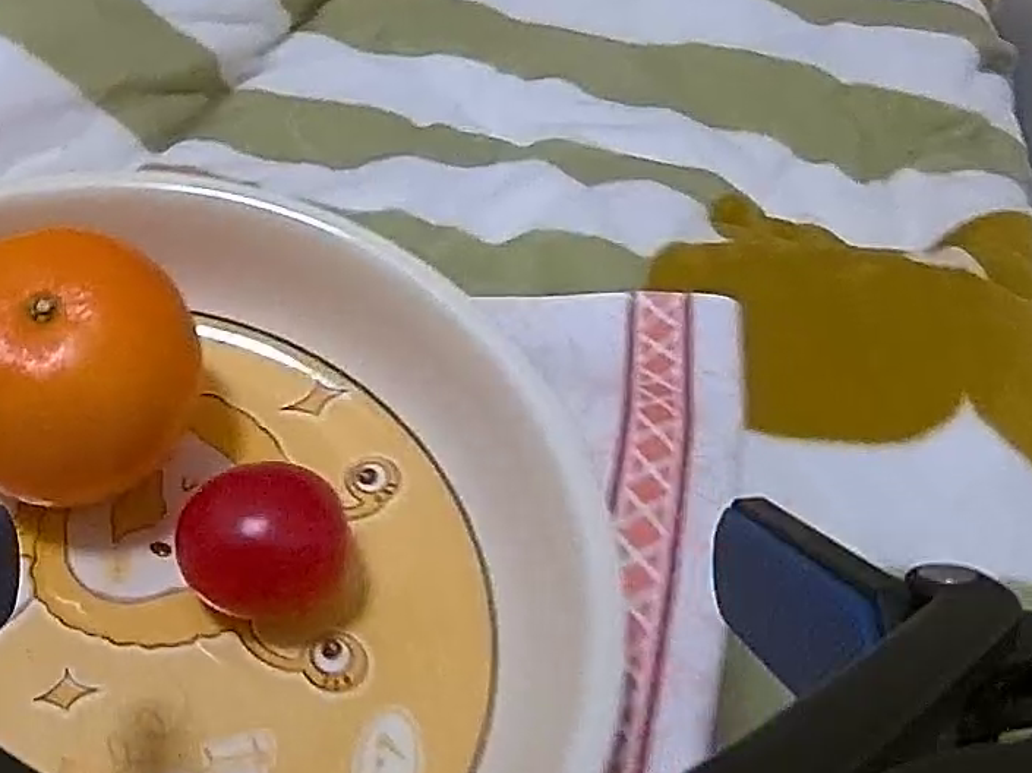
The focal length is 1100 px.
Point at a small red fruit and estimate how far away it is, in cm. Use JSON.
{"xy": [265, 535], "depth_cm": 19.8}
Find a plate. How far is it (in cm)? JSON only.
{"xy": [469, 680], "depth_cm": 20.1}
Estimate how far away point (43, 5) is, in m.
0.584
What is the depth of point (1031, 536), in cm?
32.7
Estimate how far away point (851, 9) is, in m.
0.698
